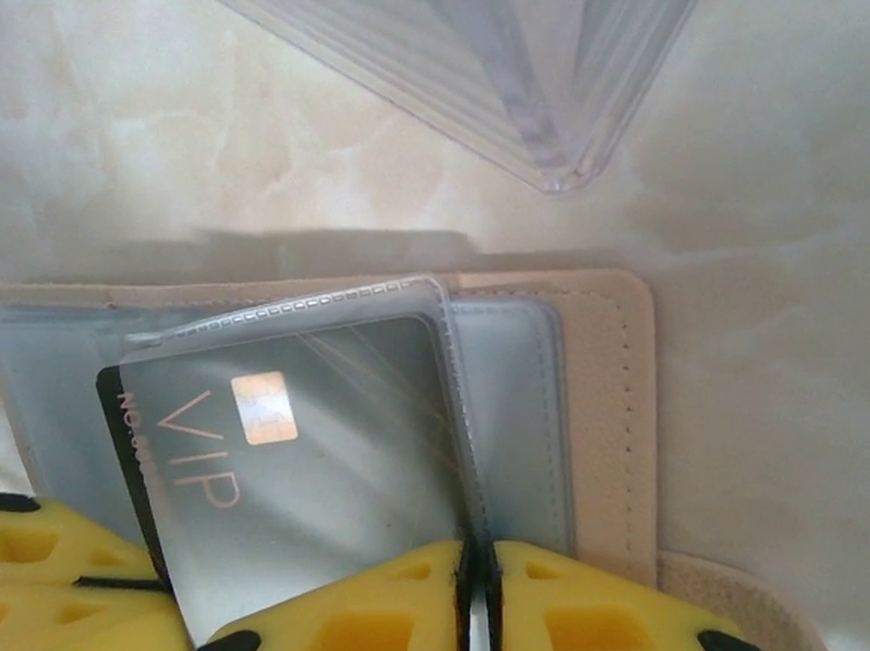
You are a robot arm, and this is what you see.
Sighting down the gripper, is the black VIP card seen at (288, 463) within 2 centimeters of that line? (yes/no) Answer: no
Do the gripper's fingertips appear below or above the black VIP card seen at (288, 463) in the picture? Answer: below
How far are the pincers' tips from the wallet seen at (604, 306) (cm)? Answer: 4.6 centimeters
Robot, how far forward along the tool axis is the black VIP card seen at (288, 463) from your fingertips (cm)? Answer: 1.5 centimeters
